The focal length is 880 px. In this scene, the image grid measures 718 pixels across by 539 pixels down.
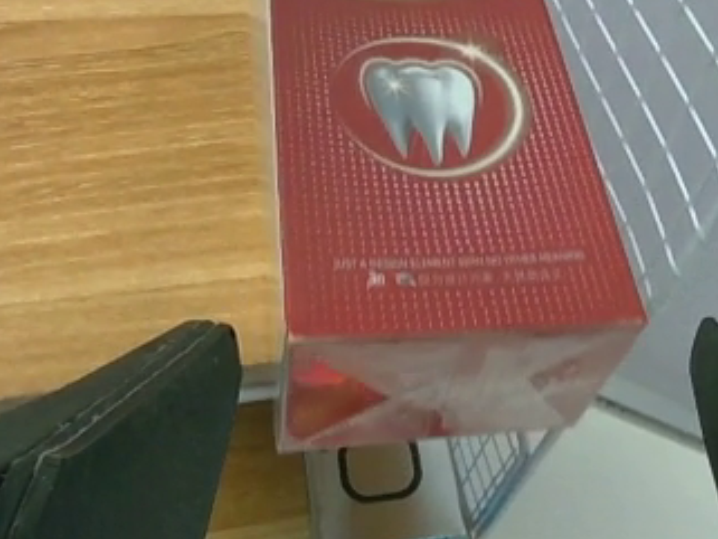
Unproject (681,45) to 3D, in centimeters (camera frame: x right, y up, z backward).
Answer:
(5.7, 4.0, -15.0)

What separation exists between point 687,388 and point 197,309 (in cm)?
52.2

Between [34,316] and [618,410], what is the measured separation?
0.521 m

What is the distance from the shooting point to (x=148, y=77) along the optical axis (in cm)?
20.1

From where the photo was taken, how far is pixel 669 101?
0.158 m

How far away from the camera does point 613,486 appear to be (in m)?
0.589

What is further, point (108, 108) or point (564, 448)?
point (564, 448)

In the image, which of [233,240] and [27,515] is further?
[233,240]

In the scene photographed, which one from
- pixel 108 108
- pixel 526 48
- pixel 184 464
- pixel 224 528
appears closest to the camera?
pixel 184 464

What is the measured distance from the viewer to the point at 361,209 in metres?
0.142

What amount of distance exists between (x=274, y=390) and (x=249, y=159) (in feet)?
0.165

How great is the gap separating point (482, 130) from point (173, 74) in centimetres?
8.3

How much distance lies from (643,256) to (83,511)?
0.119m

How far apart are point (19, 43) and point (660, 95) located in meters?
0.140

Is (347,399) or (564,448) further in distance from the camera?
(564,448)

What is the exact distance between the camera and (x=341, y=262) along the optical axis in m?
0.136

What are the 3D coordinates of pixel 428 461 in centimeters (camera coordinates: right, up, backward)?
(2.2, -6.1, -28.2)

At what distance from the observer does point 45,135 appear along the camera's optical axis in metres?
0.190

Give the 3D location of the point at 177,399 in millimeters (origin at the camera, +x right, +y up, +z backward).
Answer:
(-25, -18, -130)

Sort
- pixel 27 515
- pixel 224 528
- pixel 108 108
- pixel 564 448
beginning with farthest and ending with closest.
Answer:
pixel 564 448
pixel 224 528
pixel 108 108
pixel 27 515

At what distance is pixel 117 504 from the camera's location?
0.109 meters

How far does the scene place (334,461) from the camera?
11.11 inches

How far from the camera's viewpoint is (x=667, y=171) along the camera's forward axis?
0.534 ft
